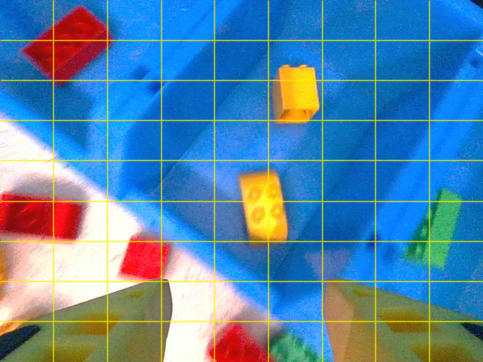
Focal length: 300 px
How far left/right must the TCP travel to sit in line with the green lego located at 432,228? 15 cm right.
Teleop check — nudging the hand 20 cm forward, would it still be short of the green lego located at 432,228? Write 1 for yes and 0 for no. 0
